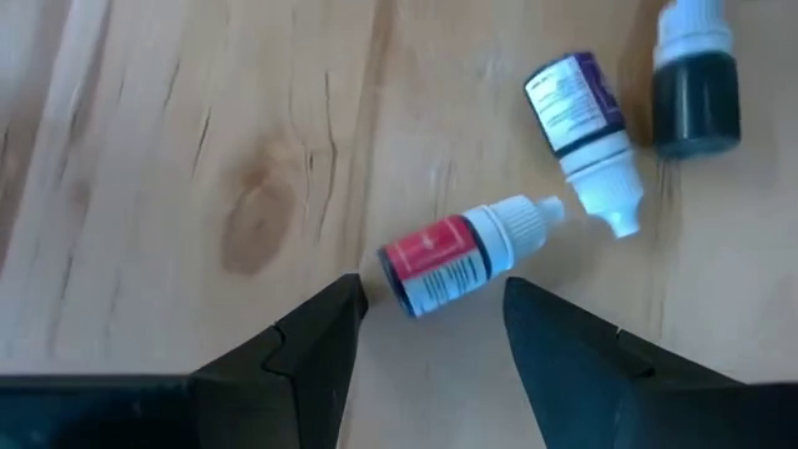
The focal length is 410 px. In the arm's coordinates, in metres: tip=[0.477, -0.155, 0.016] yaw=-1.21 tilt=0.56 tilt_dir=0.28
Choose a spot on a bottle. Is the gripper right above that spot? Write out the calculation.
Bottle: pixel (442, 262)
Going straight down, the gripper lands at: (438, 298)
Error right in the image ≈ -0.002 m
Error up in the image ≈ 0.007 m
Image right, in the arm's axes = (cos(yaw), sin(yaw)) = (cos(-1.21), sin(-1.21)) = (0.353, -0.936)
Image up, in the arm's axes = (-sin(yaw), cos(yaw)) = (0.936, 0.353)
Move = error right · image right + error up · image up = -0.002 · (0.353, -0.936) + 0.007 · (0.936, 0.353) = (0.006, 0.004) m
Target = tip + move = (0.477, -0.155) + (0.006, 0.004) = (0.483, -0.151) m
Distance to move = √(0.006² + 0.004²) = 0.007 m
Lined up (within 0.02 m)? 0.007 < 0.02, so yes
